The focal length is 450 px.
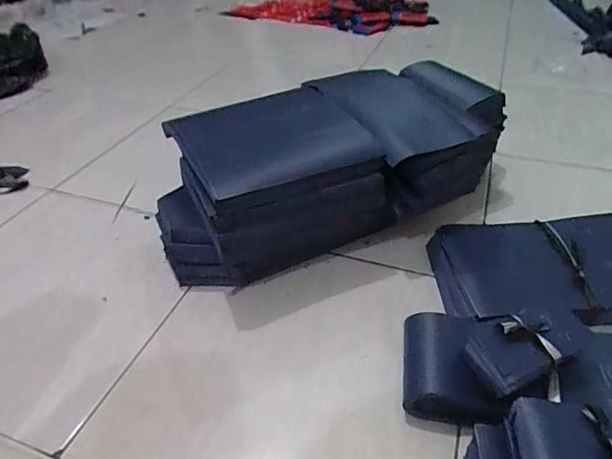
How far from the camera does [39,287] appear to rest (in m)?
0.677

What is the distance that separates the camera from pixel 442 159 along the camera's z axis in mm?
603

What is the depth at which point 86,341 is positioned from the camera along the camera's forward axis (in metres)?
0.596

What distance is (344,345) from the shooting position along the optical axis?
1.886 ft

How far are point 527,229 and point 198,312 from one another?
49.2 cm

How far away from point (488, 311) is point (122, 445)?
0.442 m

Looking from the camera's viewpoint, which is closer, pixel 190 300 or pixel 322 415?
pixel 322 415

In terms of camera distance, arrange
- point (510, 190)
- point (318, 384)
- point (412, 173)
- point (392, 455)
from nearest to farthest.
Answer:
point (392, 455), point (318, 384), point (412, 173), point (510, 190)

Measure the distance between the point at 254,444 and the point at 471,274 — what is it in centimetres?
33.6

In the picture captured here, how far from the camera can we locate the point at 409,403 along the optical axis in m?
0.488

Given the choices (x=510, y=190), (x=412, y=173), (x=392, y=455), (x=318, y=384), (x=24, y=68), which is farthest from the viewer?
(x=24, y=68)

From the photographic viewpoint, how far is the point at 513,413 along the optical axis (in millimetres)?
416

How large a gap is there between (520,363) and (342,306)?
0.245 metres

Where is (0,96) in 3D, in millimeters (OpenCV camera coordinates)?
(-781, -341, 1173)

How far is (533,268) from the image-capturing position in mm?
576

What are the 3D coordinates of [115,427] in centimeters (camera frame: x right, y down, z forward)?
(-21.3, 22.1, 50.7)

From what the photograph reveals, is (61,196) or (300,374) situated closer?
(300,374)

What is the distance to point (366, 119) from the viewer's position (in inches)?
26.40

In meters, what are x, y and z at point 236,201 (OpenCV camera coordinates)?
(-0.082, -0.033, 0.538)

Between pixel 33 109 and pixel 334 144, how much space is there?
93.0 cm

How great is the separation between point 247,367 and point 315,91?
0.436m

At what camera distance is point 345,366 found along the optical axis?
556 millimetres

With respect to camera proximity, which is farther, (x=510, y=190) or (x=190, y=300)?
(x=510, y=190)
